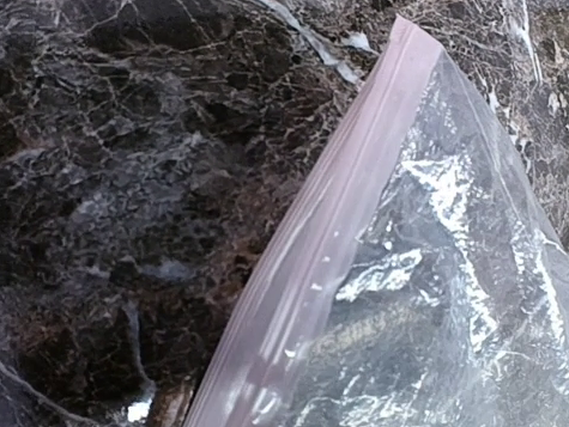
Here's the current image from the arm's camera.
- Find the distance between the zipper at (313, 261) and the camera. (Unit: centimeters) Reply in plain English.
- Along the camera's viewing axis, the zipper at (313, 261) is 12 cm out.
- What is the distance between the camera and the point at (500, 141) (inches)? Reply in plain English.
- The distance from the camera to the point at (500, 141) is 7 in.
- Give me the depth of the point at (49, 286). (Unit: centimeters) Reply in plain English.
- From the viewpoint of this photo, the point at (49, 286) is 10 cm away.
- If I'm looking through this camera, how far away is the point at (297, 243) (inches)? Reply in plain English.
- Relative to the camera, the point at (297, 243) sits at a depth of 5 in.
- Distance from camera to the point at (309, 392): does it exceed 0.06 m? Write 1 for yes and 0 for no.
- 1
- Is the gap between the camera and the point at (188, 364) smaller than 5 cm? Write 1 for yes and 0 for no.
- 0
